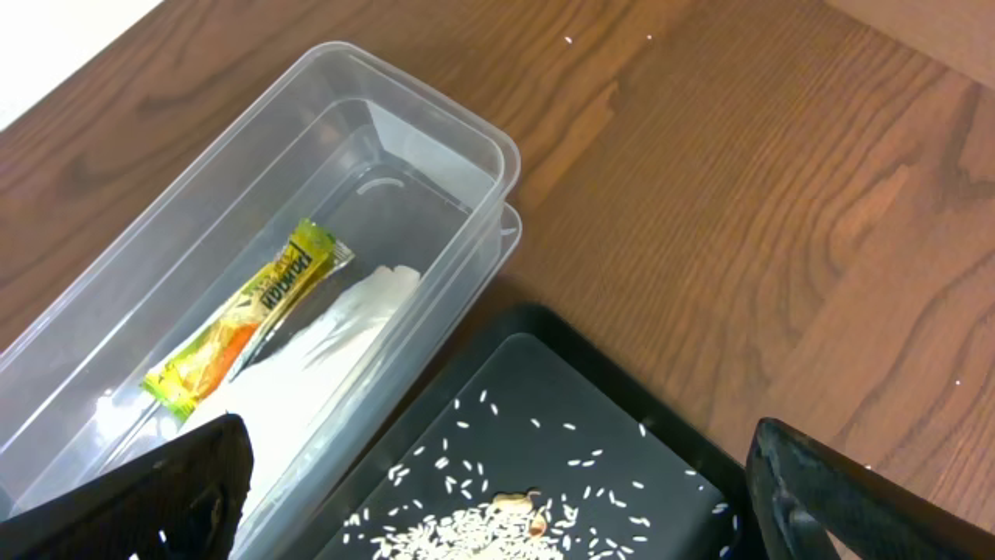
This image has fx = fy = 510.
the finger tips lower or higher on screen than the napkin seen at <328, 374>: lower
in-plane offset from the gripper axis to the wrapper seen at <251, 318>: 14 cm left, 7 cm down
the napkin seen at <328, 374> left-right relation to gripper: left
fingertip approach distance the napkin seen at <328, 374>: 16 cm
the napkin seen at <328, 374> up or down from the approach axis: down
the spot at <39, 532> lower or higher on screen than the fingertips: lower
